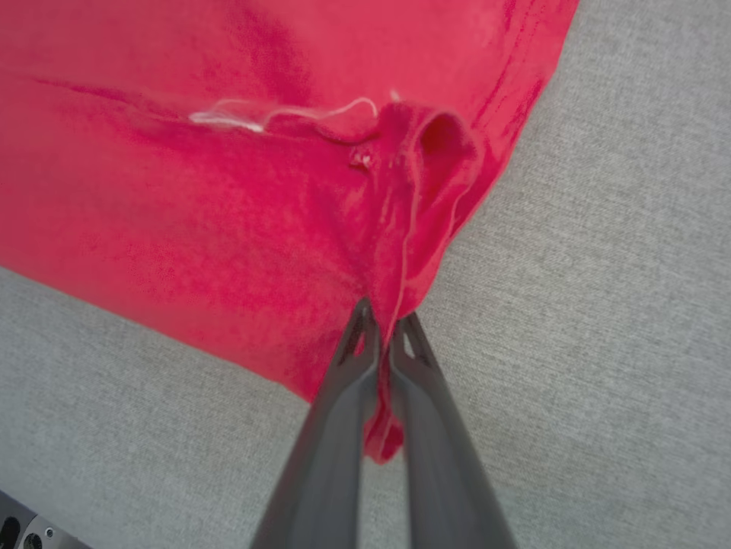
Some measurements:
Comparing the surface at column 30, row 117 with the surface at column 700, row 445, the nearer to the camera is the surface at column 700, row 445.
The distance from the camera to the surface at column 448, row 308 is 14 cm.
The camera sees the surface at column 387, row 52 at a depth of 14 cm.
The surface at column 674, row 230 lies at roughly 14 cm from the camera.
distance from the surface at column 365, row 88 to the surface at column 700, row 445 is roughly 18 cm
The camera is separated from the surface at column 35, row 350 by 17 cm.
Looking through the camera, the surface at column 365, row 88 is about 14 cm away.
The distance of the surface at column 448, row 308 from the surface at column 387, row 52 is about 10 cm.
